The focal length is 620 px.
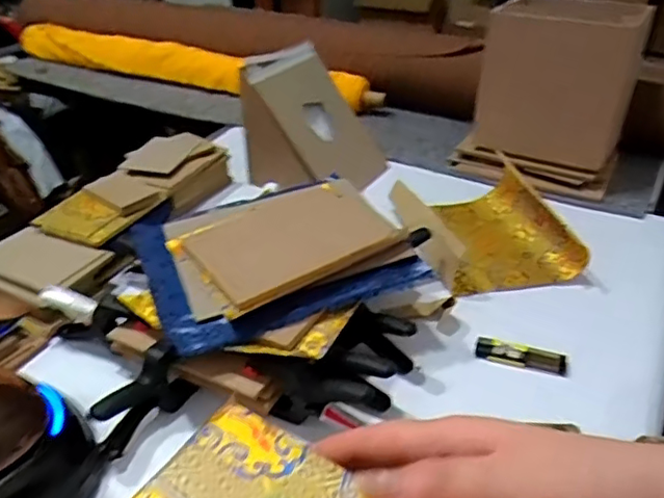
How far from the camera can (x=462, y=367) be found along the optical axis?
571mm

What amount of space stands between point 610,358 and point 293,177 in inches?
17.35

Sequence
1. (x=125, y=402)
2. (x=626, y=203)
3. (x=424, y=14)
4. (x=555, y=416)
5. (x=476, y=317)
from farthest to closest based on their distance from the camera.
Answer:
(x=424, y=14) > (x=626, y=203) > (x=476, y=317) > (x=555, y=416) > (x=125, y=402)

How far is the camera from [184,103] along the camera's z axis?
1148mm

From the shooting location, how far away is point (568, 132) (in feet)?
3.589

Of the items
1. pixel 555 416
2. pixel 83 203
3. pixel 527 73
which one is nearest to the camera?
pixel 555 416

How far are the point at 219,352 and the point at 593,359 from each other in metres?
0.357

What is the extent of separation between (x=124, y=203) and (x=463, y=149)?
1.544ft

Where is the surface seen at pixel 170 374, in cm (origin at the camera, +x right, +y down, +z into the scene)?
(-13.8, 10.8, 52.4)

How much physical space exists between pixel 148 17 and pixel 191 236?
998 millimetres

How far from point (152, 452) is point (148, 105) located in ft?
2.626

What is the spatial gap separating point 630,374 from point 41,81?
4.034 ft

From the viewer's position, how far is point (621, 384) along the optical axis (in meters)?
0.581

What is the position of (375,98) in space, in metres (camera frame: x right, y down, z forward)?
(0.073, -0.253, 1.041)

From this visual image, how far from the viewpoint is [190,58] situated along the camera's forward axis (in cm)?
115.1

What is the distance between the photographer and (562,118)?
1050 mm

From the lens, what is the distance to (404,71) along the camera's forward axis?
113.6cm

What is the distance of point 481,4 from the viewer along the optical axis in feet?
6.596

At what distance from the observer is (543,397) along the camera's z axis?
21.88 inches

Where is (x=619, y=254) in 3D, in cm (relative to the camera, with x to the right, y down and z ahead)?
(35.6, 0.7, 77.0)

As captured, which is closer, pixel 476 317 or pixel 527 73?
pixel 476 317

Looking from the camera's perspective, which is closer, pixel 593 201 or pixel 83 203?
pixel 83 203
